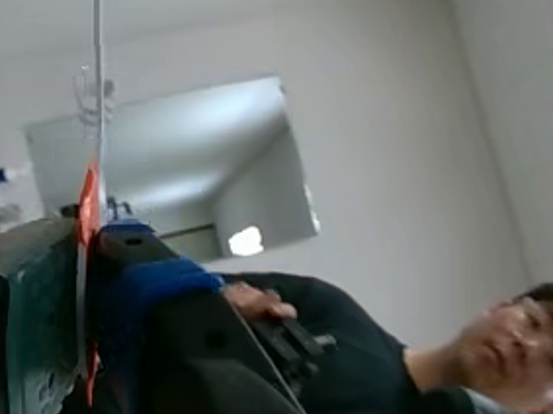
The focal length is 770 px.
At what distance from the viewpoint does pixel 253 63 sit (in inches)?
102.14

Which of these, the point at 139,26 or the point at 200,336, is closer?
the point at 200,336

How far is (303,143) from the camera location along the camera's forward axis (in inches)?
102.58

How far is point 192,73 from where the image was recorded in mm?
2561

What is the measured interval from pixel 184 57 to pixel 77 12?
442 millimetres

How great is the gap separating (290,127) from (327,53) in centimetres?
28.0

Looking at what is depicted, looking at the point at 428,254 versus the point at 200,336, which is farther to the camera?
the point at 428,254

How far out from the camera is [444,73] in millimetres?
2703

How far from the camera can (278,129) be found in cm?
274.2

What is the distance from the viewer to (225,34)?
101.71 inches

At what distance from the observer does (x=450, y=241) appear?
2.66 metres

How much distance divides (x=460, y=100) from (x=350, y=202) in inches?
20.18

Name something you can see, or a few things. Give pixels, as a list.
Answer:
- thin clear strip [100, 96]
- person [503, 350]

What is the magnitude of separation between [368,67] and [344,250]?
62.3 cm

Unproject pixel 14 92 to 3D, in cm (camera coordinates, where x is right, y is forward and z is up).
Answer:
(-87.4, 247.4, 38.5)

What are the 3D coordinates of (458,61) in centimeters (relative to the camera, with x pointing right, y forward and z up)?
(60.3, 271.3, 49.1)

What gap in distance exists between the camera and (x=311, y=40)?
8.626 feet
